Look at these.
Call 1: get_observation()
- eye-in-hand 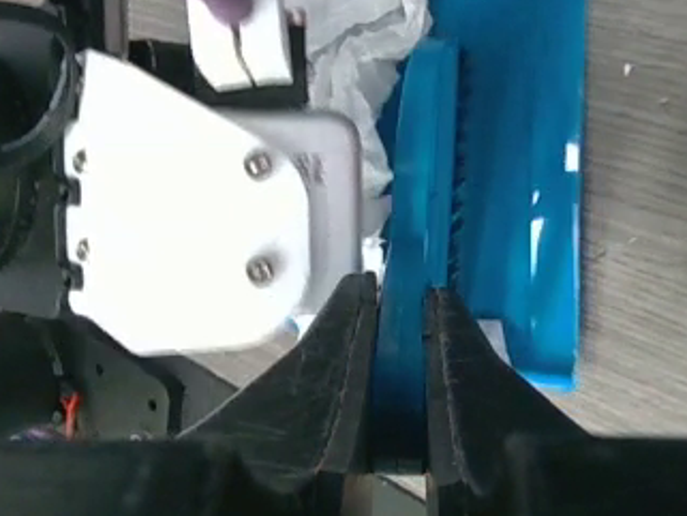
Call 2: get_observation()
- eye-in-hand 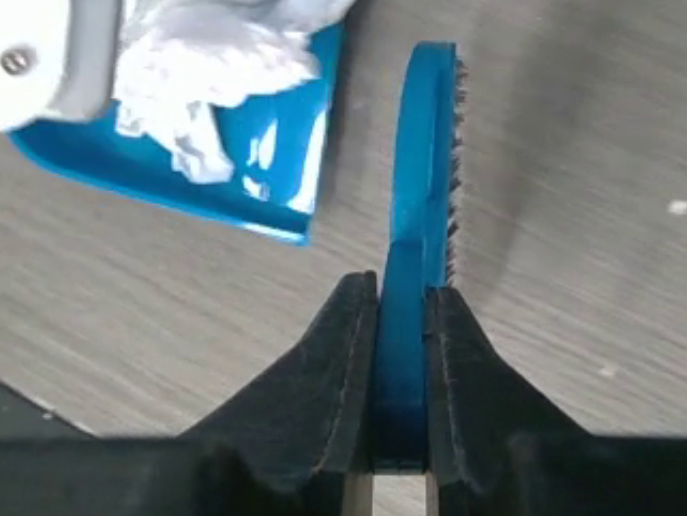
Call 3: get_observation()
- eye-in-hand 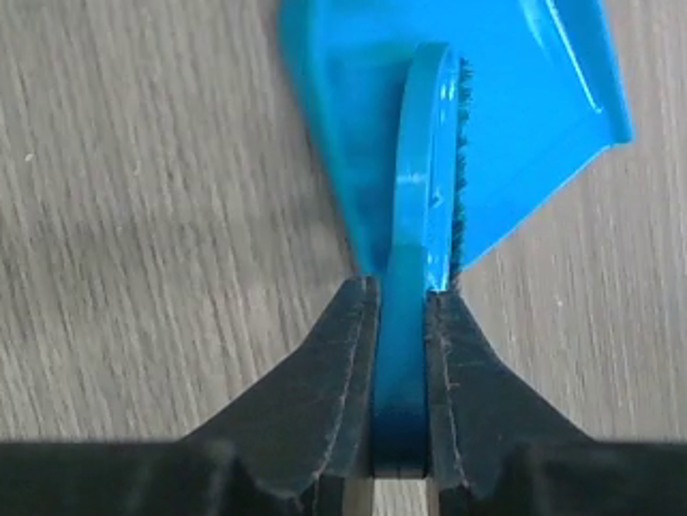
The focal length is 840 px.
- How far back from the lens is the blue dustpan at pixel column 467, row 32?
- Somewhere near 252 millimeters.
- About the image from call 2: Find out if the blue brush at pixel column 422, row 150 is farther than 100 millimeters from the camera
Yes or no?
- Yes
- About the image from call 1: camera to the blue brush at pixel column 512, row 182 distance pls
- Approximately 241 millimeters.
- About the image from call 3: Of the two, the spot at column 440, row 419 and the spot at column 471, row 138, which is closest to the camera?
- The spot at column 440, row 419 is closest.
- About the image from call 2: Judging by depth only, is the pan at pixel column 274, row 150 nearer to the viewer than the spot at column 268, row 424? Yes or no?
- No
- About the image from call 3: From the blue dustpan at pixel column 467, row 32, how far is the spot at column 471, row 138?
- The distance is about 32 millimeters.
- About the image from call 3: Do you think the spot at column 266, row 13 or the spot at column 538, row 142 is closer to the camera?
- That's the spot at column 266, row 13.
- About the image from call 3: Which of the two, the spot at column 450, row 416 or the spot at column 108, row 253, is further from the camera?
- The more distant is the spot at column 108, row 253.
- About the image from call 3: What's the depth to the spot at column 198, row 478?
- About 41 millimeters.
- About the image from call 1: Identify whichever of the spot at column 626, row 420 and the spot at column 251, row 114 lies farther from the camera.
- Probably the spot at column 626, row 420.
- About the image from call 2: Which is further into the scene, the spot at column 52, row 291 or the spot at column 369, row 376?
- The spot at column 52, row 291 is farther.
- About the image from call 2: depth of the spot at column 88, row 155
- Its depth is about 305 millimeters.
